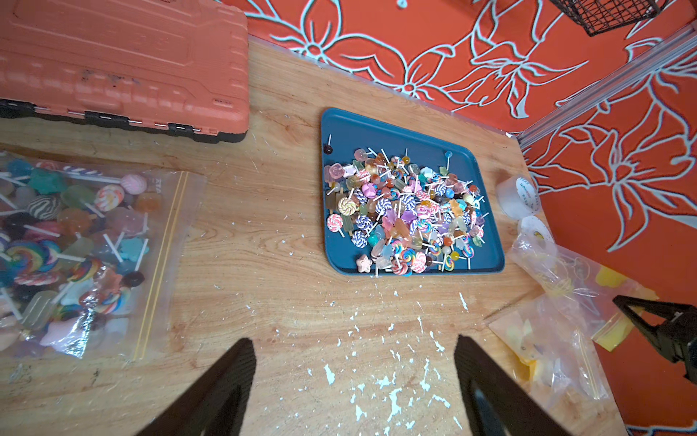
the orange plastic tool case at (125, 63) offset from gripper (L/R) - left by 23.7 centimeters
gripper-frame up/down to the orange plastic tool case at (125, 63) - up by 10.1 centimeters
fingertips to the orange plastic tool case at (125, 63) along approach axis - 22.8 centimeters
